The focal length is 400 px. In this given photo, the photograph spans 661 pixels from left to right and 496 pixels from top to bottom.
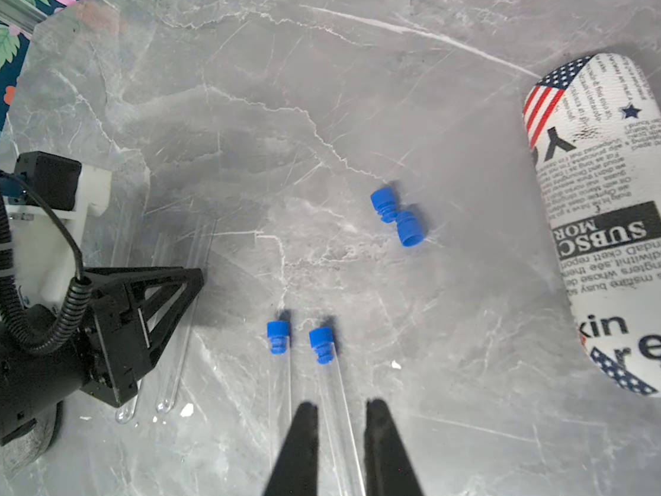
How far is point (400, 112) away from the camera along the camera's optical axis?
28.9 centimetres

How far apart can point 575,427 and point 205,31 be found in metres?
0.46

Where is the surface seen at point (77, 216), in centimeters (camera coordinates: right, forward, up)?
(-15.9, 24.9, 2.0)

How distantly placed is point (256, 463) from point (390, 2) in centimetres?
34.3

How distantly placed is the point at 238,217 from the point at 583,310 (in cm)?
25.5

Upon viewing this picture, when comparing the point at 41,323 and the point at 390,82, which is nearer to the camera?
the point at 41,323

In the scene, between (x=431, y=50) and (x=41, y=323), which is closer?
(x=41, y=323)

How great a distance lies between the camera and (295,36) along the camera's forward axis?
1.168 feet

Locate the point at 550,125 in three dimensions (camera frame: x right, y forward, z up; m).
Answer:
(0.120, 0.210, 0.063)

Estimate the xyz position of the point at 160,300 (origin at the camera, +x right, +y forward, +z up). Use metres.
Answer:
(-0.130, 0.310, -0.036)

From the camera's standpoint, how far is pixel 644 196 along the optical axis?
0.584 feet

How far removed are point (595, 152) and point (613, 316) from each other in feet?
0.24

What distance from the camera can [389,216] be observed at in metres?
0.27

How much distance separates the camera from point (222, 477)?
30.3cm

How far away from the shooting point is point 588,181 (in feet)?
0.63

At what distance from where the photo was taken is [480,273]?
0.24 m

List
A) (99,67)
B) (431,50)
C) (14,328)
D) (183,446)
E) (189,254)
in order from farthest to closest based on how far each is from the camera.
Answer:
(99,67), (189,254), (183,446), (431,50), (14,328)

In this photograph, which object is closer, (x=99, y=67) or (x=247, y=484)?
(x=247, y=484)

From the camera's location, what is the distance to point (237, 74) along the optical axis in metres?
0.38

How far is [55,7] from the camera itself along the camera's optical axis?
660mm

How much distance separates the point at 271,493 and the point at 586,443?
0.20 meters

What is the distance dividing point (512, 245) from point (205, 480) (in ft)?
0.86

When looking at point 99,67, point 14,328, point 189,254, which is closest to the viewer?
point 14,328
